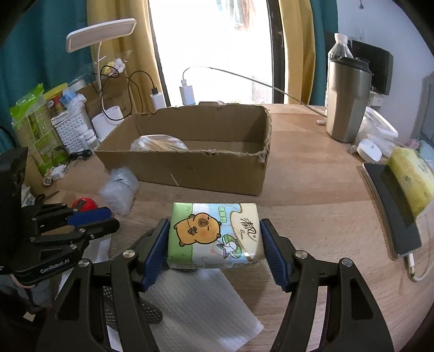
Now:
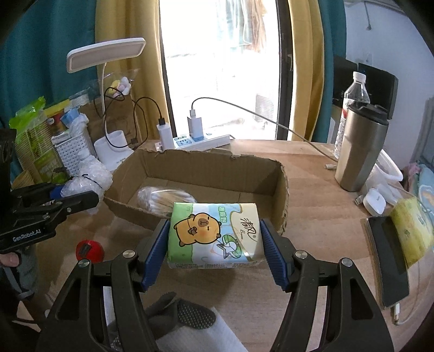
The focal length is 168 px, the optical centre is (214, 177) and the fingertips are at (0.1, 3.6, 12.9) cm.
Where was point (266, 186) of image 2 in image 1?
[254, 133]
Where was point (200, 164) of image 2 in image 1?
[189, 117]
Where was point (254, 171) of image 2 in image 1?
[241, 119]
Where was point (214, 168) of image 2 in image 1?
[203, 119]
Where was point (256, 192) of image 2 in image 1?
[245, 140]
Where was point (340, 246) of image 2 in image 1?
[337, 188]
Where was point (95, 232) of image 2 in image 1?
[91, 191]
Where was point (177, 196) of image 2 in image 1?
[168, 143]
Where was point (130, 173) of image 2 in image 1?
[124, 136]
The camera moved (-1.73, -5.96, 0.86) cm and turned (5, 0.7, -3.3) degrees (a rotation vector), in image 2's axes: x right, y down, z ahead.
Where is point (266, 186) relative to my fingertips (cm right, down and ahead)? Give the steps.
In image 1: (254, 133)
Lens distortion: too large to triangulate
Estimated depth ≈ 25.8 cm
Right of the camera ≈ 8.4 cm
Down from the camera ≈ 1.4 cm
From the fingertips = (right, down, depth) - fingertips = (8.4, 1.4, 25.8) - (0.1, 3.6, 12.9) = (8.3, -2.2, 12.9) cm
Is that point where the fingertips would close? no
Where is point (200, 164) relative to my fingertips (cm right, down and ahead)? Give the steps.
In image 1: (189, 117)
Lens distortion: too large to triangulate
Estimated depth ≈ 27.6 cm
Right of the camera = (x - centre x) * depth / focal length = (200 - 214) * 27.6 / 168 = -2.3 cm
Down from the camera = (y - centre y) * depth / focal length = (164 - 177) * 27.6 / 168 = -2.1 cm
From the fingertips = (right, down, depth) - fingertips = (-2.3, -2.1, 27.6) - (0.1, 3.6, 12.9) = (-2.4, -5.7, 14.7) cm
Is that point where the fingertips would close? no
